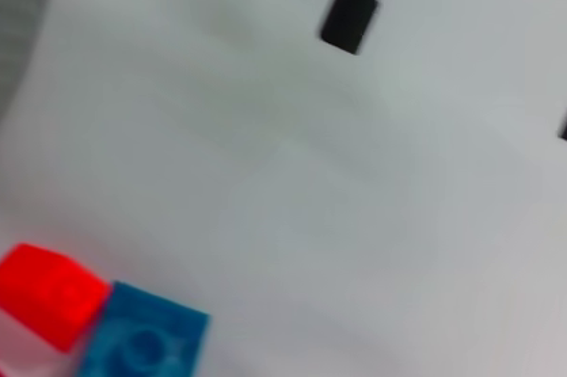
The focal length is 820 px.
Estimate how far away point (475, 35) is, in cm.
40.1
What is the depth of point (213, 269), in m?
0.27
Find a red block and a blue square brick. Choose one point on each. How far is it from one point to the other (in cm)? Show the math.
Red block: pixel (37, 284), depth ~ 23.3 cm
Blue square brick: pixel (140, 361), depth ~ 23.4 cm
Gap in the image plane ~ 3.6 cm
Depth gap = 23.4 - 23.3 = 0.1 cm
Straight-line distance = sqrt(gap in the image plane**2 + depth gap**2) = sqrt(3.6**2 + 0.1**2) = 3.6 cm
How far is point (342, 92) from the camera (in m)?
0.34
